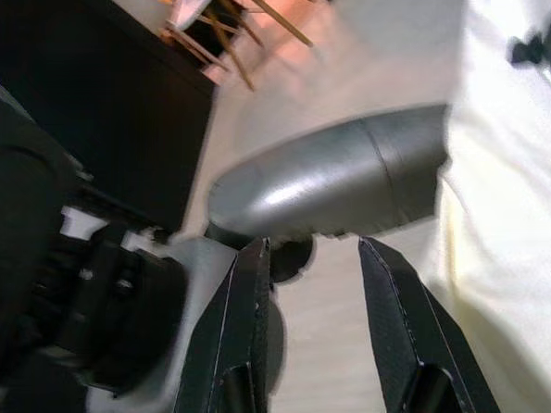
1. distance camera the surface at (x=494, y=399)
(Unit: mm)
63mm
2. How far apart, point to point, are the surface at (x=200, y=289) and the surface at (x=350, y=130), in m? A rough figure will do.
0.17m
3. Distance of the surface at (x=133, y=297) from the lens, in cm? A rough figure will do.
13cm
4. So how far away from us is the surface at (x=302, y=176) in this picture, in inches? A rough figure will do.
10in
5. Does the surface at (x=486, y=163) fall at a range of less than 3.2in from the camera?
No
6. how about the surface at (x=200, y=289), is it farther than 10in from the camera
No
